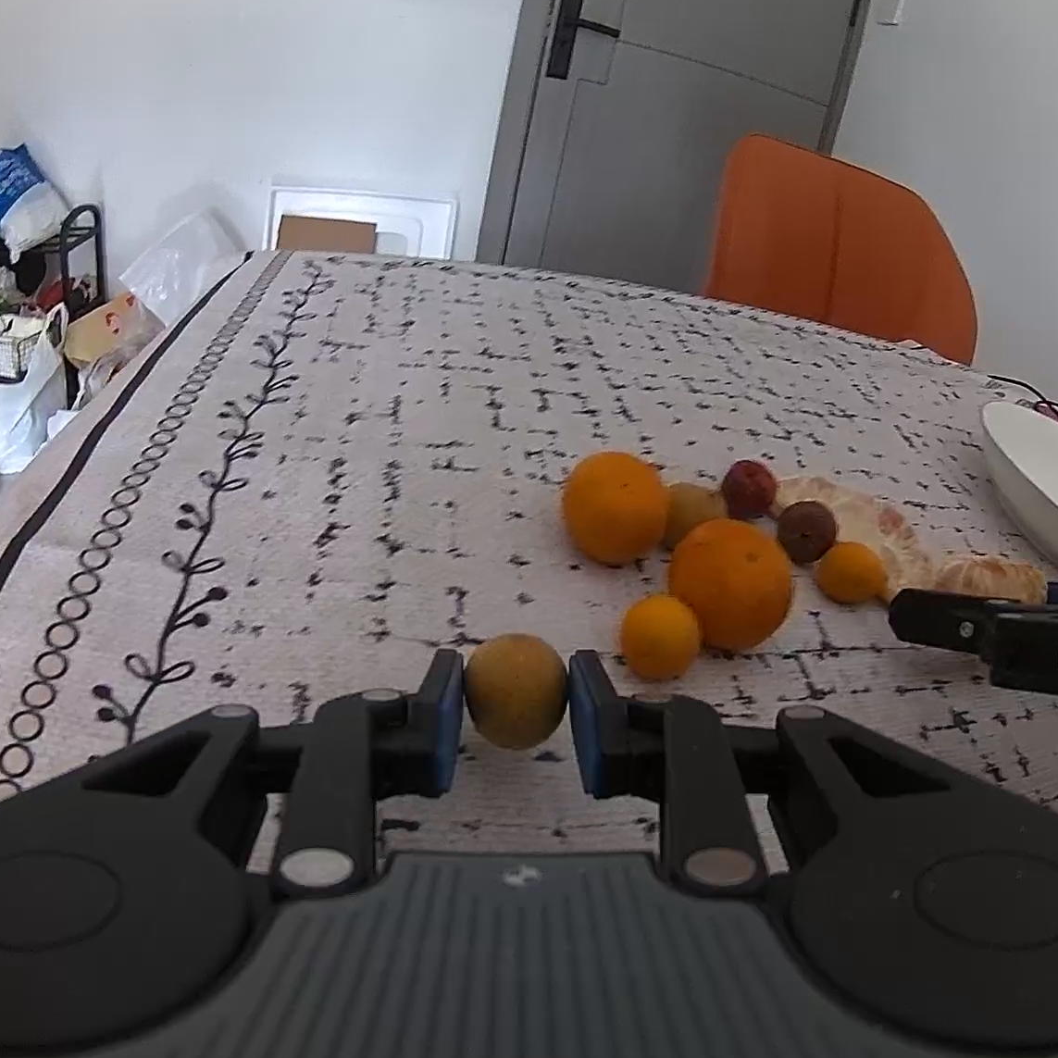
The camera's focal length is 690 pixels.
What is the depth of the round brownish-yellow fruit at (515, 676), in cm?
14.2
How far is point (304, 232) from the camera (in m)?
1.54
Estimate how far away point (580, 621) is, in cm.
21.9
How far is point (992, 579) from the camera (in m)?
0.21
